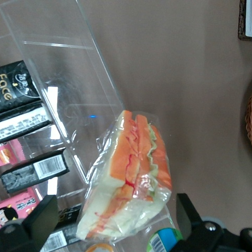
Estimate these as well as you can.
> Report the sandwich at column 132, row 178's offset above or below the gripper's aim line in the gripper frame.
Up: 0.8 inches
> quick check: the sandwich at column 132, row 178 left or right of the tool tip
Right
